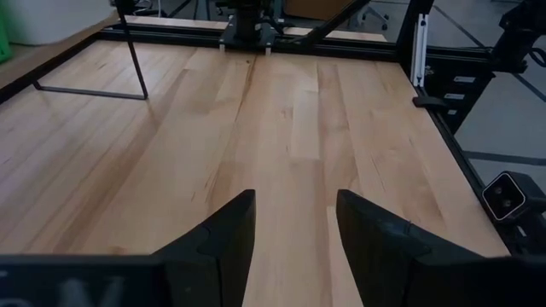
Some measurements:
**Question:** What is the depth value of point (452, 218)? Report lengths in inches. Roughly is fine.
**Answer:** It's 13 in away.

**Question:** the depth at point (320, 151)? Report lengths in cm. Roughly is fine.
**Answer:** Roughly 41 cm.

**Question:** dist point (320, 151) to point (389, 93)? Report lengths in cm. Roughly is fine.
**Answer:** Around 25 cm.

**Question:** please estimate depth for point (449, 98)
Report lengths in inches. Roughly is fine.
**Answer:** 27 in.

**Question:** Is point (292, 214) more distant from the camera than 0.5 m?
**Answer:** No

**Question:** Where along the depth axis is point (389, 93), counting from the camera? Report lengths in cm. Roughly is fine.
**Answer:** Close to 55 cm.

